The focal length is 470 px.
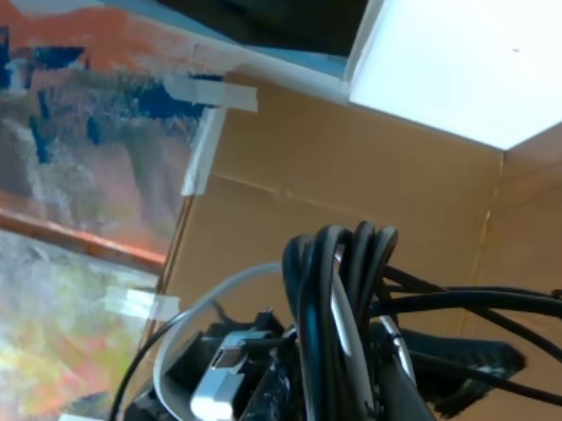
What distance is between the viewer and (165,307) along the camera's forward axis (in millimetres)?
921

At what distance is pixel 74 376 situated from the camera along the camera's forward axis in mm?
912

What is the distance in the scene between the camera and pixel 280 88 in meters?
0.970

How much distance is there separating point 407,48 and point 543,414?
0.550 m

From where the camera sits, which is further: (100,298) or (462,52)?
(100,298)

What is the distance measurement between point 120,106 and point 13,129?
8.26 inches

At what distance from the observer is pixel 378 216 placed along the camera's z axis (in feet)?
3.086

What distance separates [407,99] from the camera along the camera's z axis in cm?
87.6

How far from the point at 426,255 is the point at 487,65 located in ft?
1.302

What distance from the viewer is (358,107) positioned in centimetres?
96.6

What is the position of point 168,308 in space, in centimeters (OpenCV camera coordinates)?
(-21.3, 19.0, 92.0)

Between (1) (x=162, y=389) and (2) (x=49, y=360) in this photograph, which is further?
(2) (x=49, y=360)

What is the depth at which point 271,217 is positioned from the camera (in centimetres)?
94.0

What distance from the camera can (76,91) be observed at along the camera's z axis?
0.972m

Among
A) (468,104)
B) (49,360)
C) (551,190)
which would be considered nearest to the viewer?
(551,190)

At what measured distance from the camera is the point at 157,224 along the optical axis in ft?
3.093

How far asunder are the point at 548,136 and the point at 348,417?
0.864 m

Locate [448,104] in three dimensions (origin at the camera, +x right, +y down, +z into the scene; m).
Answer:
(0.307, -0.193, 0.842)

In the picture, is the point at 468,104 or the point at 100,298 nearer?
the point at 468,104

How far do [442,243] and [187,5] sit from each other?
0.692 metres

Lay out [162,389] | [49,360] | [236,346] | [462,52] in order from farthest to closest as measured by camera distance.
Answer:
[49,360]
[462,52]
[162,389]
[236,346]

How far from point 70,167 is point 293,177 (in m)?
0.436

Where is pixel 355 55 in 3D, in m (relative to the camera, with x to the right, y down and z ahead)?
(0.134, -0.275, 0.835)
